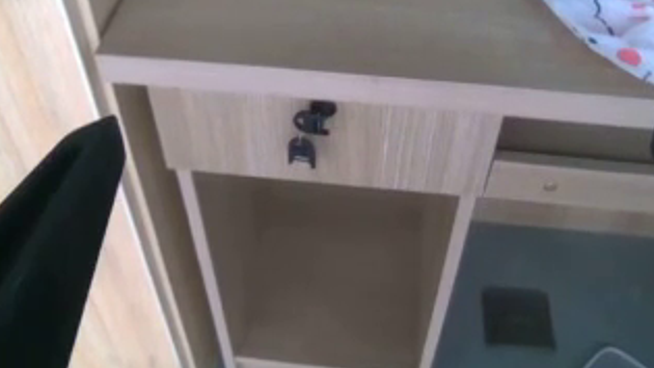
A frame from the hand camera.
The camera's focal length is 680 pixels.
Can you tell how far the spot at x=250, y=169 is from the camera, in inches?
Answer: Approx. 24.5 in.
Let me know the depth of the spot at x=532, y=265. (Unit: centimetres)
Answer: Approx. 120.3 cm.
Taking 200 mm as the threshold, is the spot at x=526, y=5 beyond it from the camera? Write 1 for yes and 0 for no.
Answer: 1
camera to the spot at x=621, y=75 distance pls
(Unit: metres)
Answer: Approx. 0.519 m.
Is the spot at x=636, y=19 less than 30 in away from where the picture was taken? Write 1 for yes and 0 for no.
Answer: 1
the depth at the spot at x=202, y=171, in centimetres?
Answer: Approx. 69.7 cm.
